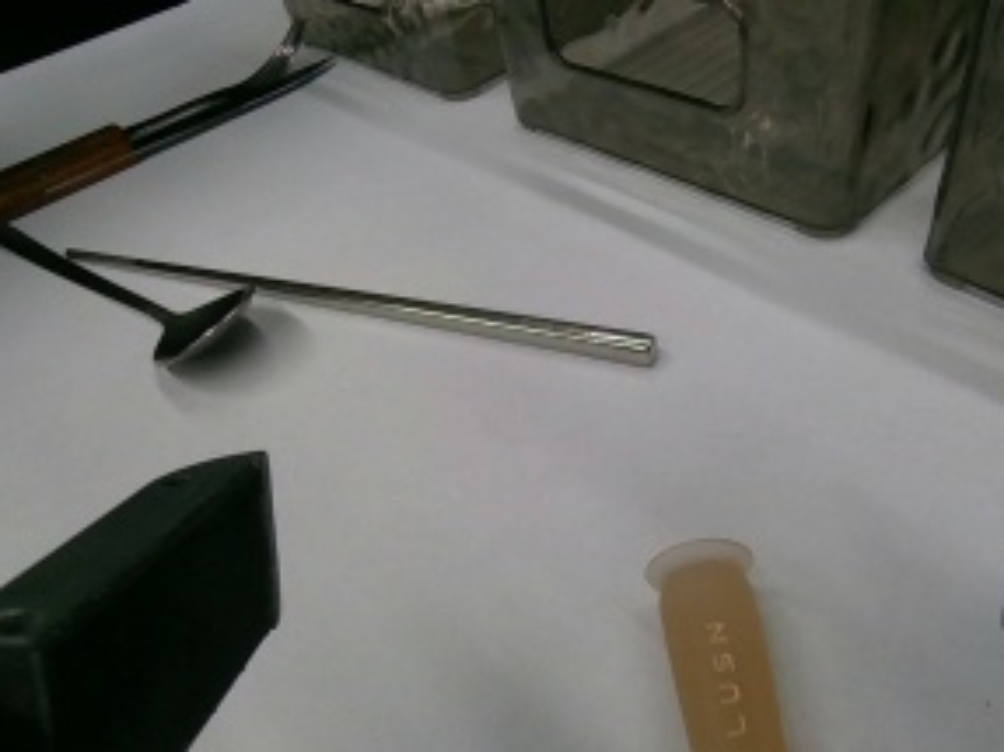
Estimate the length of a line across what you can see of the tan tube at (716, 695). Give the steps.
Physical span ≈ 1.7 cm
Opposite edges: (680, 703), (776, 683)
Span in the image = √((776 − 680)² + (703 − 683)²) = 98 px
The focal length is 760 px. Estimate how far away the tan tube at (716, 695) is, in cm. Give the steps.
Depth = focal length × physical span / span in the image = 760 × 1.7 / 98 = 13.2 cm
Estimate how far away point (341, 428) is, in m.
0.21
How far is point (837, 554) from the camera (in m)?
0.16
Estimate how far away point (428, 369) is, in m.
0.22
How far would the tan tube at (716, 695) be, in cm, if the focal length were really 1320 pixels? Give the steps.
Depth = focal length × physical span / span in the image = 1320 × 1.7 / 98 = 22.9 cm
